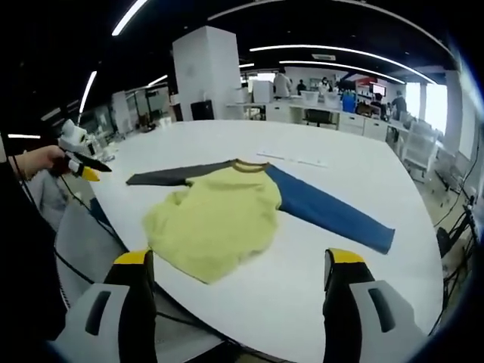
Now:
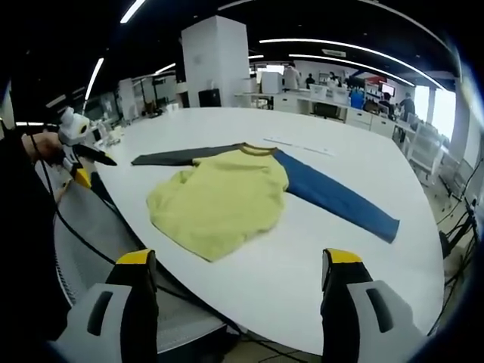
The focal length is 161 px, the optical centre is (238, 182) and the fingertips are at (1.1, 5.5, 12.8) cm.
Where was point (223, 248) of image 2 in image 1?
[220, 270]
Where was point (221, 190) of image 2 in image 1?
[215, 212]
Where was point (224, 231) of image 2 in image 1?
[219, 253]
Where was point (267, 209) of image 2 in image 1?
[261, 229]
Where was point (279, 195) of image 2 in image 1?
[272, 214]
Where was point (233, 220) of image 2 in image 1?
[228, 242]
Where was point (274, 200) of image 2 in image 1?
[268, 219]
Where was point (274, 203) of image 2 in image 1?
[267, 223]
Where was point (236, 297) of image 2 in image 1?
[233, 316]
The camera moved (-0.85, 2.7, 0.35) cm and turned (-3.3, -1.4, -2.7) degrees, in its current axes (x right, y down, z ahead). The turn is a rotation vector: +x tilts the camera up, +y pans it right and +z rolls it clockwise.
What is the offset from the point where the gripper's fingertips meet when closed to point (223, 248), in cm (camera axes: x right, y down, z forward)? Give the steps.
Match in image 1: (220, 270)
Lens distortion: too large to triangulate
Depth by eye ≈ 25.9 cm
Right of the camera ≈ -2.6 cm
Down from the camera ≈ 11.4 cm
Offset = (right, down, depth) - fingertips = (-2.6, 11.4, 25.9) - (1.1, 5.5, 12.8) = (-3.7, 5.9, 13.1) cm
Between the fingers? no
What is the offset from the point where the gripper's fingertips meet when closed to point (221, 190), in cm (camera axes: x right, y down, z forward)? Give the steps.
Match in image 1: (215, 212)
Lens distortion: small
Corrected for the turn = (215, 212) rotated by (3.3, 1.4, 2.7) degrees = (218, 201)
Disparity in y = 201 - 190 = 11 px
Pixels from centre = 201 - 182 = 19 px
Depth = (focal length · move down - pixels from centre · move ahead) / disparity = (161 · 2.7 - 19 · 0.35) / 11 = (434.7 - 6.65) / 11 = 428.05 / 11 = 38.9 cm
Right of the camera ≈ -4.1 cm
Down from the camera ≈ 2.1 cm
Offset = (right, down, depth) - fingertips = (-4.1, 2.1, 38.9) - (1.1, 5.5, 12.8) = (-5.2, -3.4, 26.1) cm
Between the fingers? no
